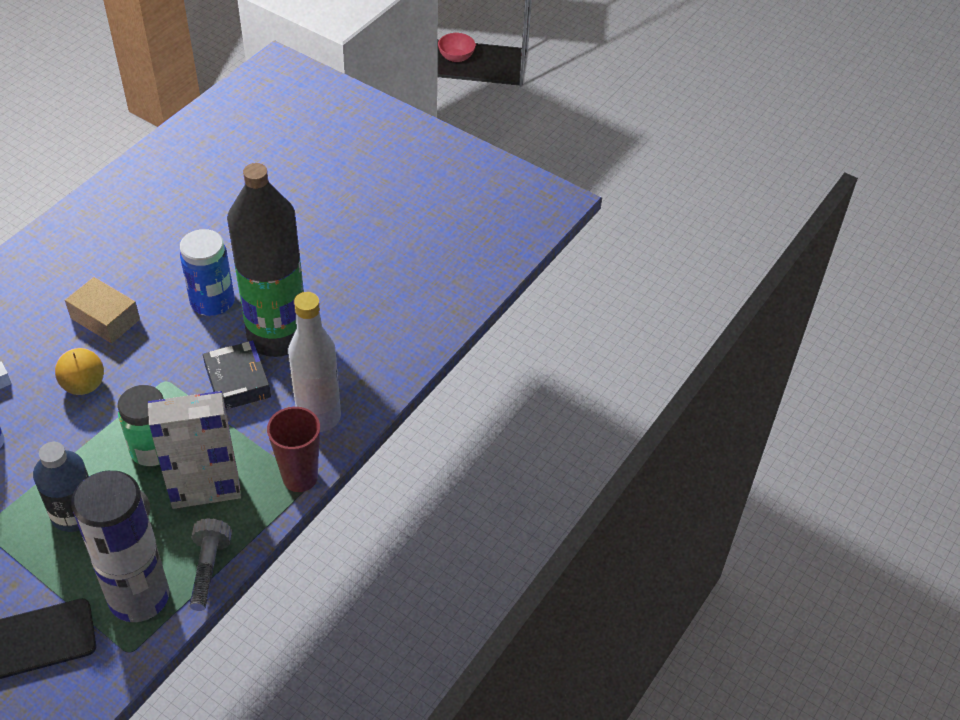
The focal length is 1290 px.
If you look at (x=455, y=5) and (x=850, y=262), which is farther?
(x=455, y=5)

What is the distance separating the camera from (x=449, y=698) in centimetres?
125.4

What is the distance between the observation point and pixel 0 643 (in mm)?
1520

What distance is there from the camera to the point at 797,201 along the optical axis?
328.1 cm

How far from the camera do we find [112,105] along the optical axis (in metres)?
3.437

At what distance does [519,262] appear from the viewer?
6.417 feet

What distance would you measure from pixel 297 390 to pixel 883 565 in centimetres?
144.8

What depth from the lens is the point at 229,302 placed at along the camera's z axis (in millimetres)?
1863

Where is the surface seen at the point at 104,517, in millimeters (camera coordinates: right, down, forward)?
(-404, 169, 1387)

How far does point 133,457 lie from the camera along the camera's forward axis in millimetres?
1687

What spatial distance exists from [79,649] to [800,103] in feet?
8.656

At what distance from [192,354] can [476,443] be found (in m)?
1.043

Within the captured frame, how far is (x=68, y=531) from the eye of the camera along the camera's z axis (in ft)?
5.343

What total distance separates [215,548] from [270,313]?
34.0 centimetres

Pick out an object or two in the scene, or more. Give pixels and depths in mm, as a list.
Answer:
- cup (298, 459): 1610 mm

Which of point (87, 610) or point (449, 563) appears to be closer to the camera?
point (87, 610)

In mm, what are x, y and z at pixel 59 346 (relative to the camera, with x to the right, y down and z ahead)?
(-594, -19, 1823)
